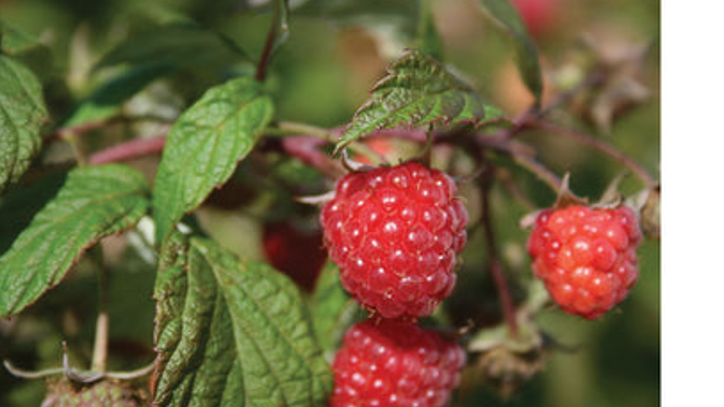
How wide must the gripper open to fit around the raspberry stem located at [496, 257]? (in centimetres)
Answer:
Around 0.2 centimetres.
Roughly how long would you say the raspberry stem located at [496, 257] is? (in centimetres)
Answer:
Around 2.6 centimetres.
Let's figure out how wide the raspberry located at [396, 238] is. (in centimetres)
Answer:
Around 1.9 centimetres.
